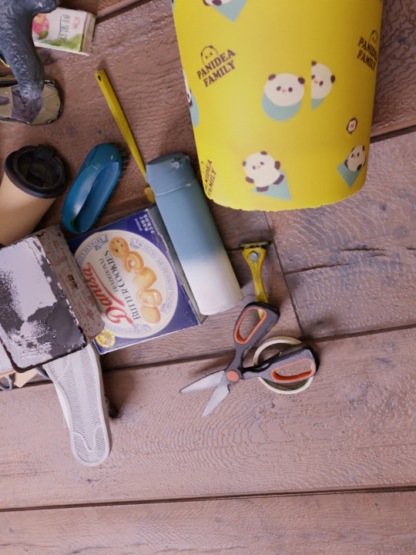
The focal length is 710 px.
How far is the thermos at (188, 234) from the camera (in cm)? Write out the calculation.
Edge pixels: (163, 155), (225, 311)
True span across the line of sight ≈ 22.4 cm
Span in the image = √((225 − 163)² + (311 − 155)²) = 168 px
Distance = focal length × true span / span in the image = 710 × 22.4 / 168 = 94.7 cm
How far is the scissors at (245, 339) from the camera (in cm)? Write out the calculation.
Edge pixels: (180, 391), (273, 305)
True span across the line of sight ≈ 17.9 cm
Span in the image = √((273 − 180)² + (391 − 305)²) = 127 px
Distance = focal length × true span / span in the image = 710 × 17.9 / 127 = 100.1 cm
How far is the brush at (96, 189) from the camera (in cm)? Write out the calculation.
Edge pixels: (113, 144), (70, 232)
True span across the line of sight ≈ 13.5 cm
Span in the image = √((113 − 70)² + (232 − 144)²) = 98 px
Distance = focal length × true span / span in the image = 710 × 13.5 / 98 = 97.8 cm
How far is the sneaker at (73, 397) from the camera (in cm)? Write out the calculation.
Edge pixels: (68, 354), (105, 460)
True span across the line of sight ≈ 17.6 cm
Span in the image = √((105 − 68)² + (460 − 354)²) = 112 px
Distance = focal length × true span / span in the image = 710 × 17.6 / 112 = 111.6 cm
